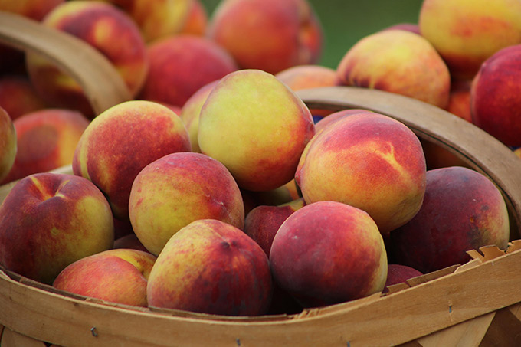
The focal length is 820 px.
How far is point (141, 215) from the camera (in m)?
0.499
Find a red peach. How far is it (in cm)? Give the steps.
Location: (211, 271)
Edge pixels: (152, 268), (270, 276)
Apparent size = sqrt((270 - 152)^2 + (276 - 268)^2) = 118 px
Physical size ≈ 6.4 cm
Distance = focal length * physical size / apparent size = 820 * 6.4 / 118 = 44.5 cm
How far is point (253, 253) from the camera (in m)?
0.456
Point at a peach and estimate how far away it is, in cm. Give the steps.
Location: (365, 168)
Edge pixels: (306, 150), (424, 185)
Apparent size = sqrt((424 - 306)^2 + (185 - 150)^2) = 123 px
Physical size ≈ 7.3 cm
Distance = focal length * physical size / apparent size = 820 * 7.3 / 123 = 48.7 cm
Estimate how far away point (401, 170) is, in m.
0.480
